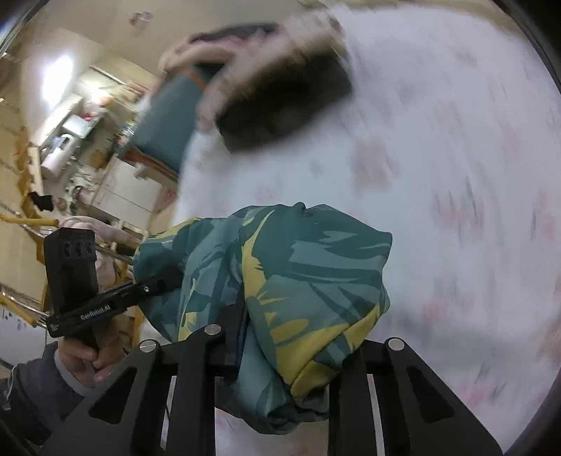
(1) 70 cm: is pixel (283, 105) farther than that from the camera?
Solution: No
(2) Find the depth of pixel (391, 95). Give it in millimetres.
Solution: Around 230 mm
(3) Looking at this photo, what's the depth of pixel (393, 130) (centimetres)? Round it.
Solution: Around 21 cm
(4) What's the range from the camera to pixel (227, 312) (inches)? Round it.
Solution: Around 3 in
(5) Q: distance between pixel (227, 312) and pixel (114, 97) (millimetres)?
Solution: Around 3117 mm
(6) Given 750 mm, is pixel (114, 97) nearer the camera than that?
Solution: No
